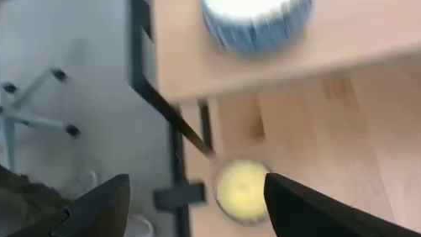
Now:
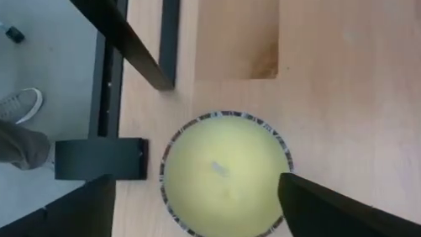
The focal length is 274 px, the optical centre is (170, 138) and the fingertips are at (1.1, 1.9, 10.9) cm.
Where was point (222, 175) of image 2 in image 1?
[245, 190]
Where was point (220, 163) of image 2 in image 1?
[242, 185]
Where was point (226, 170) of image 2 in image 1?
[245, 188]
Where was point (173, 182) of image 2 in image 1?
[222, 197]
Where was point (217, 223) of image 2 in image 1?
[246, 211]
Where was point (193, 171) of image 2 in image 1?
[230, 191]
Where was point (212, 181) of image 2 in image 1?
[241, 193]
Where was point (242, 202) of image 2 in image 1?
[256, 202]
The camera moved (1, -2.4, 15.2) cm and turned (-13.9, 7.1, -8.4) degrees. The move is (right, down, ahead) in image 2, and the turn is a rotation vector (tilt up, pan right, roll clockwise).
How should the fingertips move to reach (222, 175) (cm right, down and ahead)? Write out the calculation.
Same point in image 1: (245, 190)
Lens distortion: small
Corrected for the turn = (245, 190) rotated by (13.9, -7.1, 8.4) degrees = (205, 130)
Parallax in y = 130 − 175 = -45 px
Pixels from centre = 130 − 138 = -8 px
Depth = (focal length × move down − pixels from centre × move ahead) ÷ parallax = (274 × (-2.4) − (-8) × 15.2) ÷ (-45) = (-657.6 − (-121.6)) ÷ (-45) = -536 ÷ (-45) = 11.9 cm
Right of the camera = (x − centre x) × depth ÷ focal length = (222 − 170) × 11.9 ÷ 274 = 2.3 cm
Down from the camera = (y − centre y) × depth ÷ focal length = (175 − 138) × 11.9 ÷ 274 = 1.6 cm
From the fingertips = (right, down, depth) − fingertips = (2.3, 1.6, 11.9) − (1.1, 1.9, 10.9) = (1.2, -0.3, 1.0) cm
Between the fingers? maybe
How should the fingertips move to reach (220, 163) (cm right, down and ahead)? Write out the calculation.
Same point in image 1: (242, 185)
Lens distortion: small
Corrected for the turn = (242, 185) rotated by (13.9, -7.1, 8.4) degrees = (203, 125)
Parallax in y = 125 − 163 = -38 px
Pixels from centre = 125 − 138 = -13 px
Depth = (focal length × move down − pixels from centre × move ahead) ÷ parallax = (274 × (-2.4) − (-13) × 15.2) ÷ (-38) = (-657.6 − (-197.6)) ÷ (-38) = -460 ÷ (-38) = 12.1 cm
Right of the camera = (x − centre x) × depth ÷ focal length = (220 − 170) × 12.1 ÷ 274 = 2.2 cm
Down from the camera = (y − centre y) × depth ÷ focal length = (163 − 138) × 12.1 ÷ 274 = 1.1 cm
From the fingertips = (right, down, depth) − fingertips = (2.2, 1.1, 12.1) − (1.1, 1.9, 10.9) = (1.1, -0.8, 1.2) cm
Between the fingers? maybe
